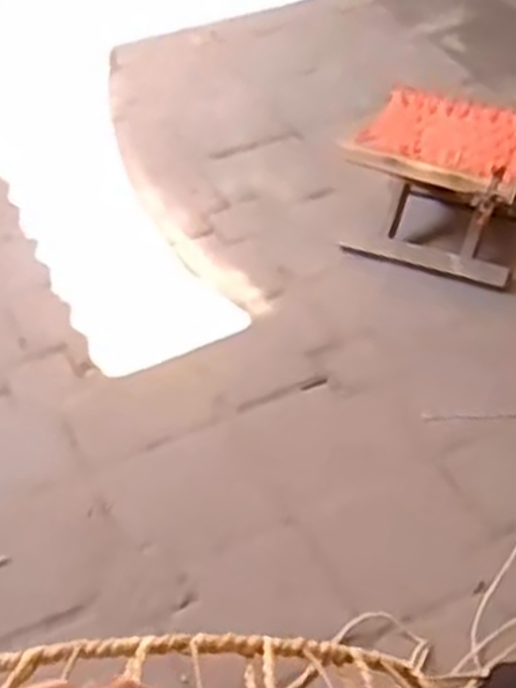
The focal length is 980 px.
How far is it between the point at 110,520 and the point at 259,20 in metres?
1.408

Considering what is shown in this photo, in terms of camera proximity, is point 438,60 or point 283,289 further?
point 438,60

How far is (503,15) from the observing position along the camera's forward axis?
7.584 feet

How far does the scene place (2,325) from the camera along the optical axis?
1.592 meters

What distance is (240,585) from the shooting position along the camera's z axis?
1145 millimetres

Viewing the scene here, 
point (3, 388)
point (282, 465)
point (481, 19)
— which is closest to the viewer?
point (282, 465)

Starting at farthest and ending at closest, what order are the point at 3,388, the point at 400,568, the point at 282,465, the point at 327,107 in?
the point at 327,107 > the point at 3,388 > the point at 282,465 > the point at 400,568

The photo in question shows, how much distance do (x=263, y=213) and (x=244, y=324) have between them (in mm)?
290

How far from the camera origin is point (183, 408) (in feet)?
4.596

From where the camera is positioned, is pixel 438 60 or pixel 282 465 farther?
pixel 438 60

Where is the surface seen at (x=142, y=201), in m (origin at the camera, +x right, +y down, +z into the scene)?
(-0.200, -0.248, 1.813)

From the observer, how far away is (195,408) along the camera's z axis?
140.1cm

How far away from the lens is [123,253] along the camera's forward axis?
171.5 centimetres

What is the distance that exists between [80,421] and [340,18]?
1.277m

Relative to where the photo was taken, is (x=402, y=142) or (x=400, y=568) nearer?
(x=400, y=568)

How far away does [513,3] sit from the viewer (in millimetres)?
2367

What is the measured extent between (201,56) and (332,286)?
83.1cm

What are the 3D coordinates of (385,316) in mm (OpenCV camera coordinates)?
(195, -41, 1505)

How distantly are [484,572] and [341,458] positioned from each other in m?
0.264

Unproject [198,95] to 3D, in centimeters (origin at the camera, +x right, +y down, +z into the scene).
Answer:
(-11.5, -49.3, 207.5)

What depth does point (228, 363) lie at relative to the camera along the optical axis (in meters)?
1.465

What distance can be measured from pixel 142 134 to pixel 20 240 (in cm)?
35.2

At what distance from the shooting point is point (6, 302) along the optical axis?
1640mm
